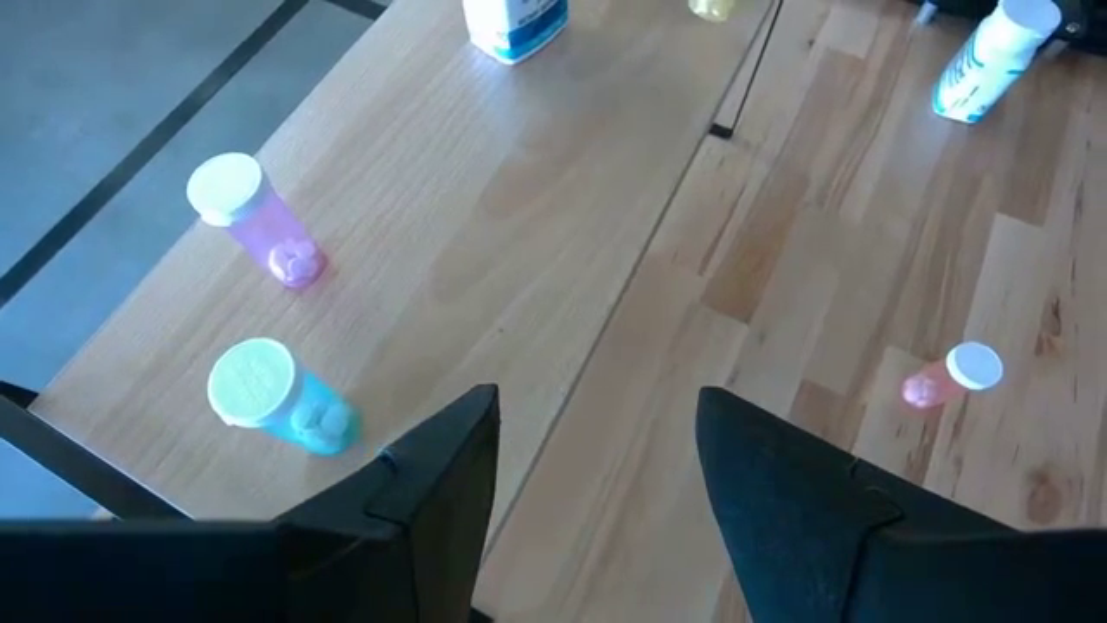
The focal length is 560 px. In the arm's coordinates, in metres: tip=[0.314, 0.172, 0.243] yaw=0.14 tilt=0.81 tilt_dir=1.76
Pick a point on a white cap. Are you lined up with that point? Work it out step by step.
White cap: pixel (974, 364)
Where the gripper would land if lowered straight down: (596, 535)
Error right in the image ≈ 0.215 m
Error up in the image ≈ 0.083 m
Image right, in the arm's axes = (cos(yaw), sin(yaw)) = (cos(0.14), sin(0.14)) = (0.990, 0.140)
Image up, in the arm's axes = (-sin(yaw), cos(yaw)) = (-0.140, 0.990)
Move = error right · image right + error up · image up = 0.215 · (0.990, 0.140) + 0.083 · (-0.140, 0.990) = (0.201, 0.112) m
Goal = tip + move = (0.314, 0.172) + (0.201, 0.112) = (0.515, 0.284) m
Length of the move = √(0.201² + 0.112²) = 0.230 m
Lined up (within 0.02 m)? 0.230 ≥ 0.02, so no
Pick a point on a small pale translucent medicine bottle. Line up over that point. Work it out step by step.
Small pale translucent medicine bottle: pixel (267, 397)
Where the gripper would land if lowered straight down: (596, 535)
Error right in the image ≈ -0.097 m
Error up in the image ≈ 0.020 m
Image right, in the arm's axes = (cos(yaw), sin(yaw)) = (cos(0.14), sin(0.14)) = (0.990, 0.140)
Image up, in the arm's axes = (-sin(yaw), cos(yaw)) = (-0.140, 0.990)
Move = error right · image right + error up · image up = -0.097 · (0.990, 0.140) + 0.020 · (-0.140, 0.990) = (-0.099, 0.006) m
Goal = tip + move = (0.314, 0.172) + (-0.099, 0.006) = (0.215, 0.178) m
Length of the move = √((-0.099)² + 0.006²) = 0.099 m
Lined up to begin with (within 0.02 m)? 0.099 ≥ 0.02, so no
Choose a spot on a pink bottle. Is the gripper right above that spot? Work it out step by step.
Pink bottle: pixel (236, 199)
Where the gripper would land if lowered straight down: (596, 535)
Error right in the image ≈ -0.124 m
Error up in the image ≈ 0.090 m
Image right, in the arm's axes = (cos(yaw), sin(yaw)) = (cos(0.14), sin(0.14)) = (0.990, 0.140)
Image up, in the arm's axes = (-sin(yaw), cos(yaw)) = (-0.140, 0.990)
Move = error right · image right + error up · image up = -0.124 · (0.990, 0.140) + 0.090 · (-0.140, 0.990) = (-0.135, 0.072) m
Goal = tip + move = (0.314, 0.172) + (-0.135, 0.072) = (0.179, 0.244) m
Length of the move = √((-0.135)² + 0.072²) = 0.153 m
Lined up (within 0.02 m)? 0.153 ≥ 0.02, so no
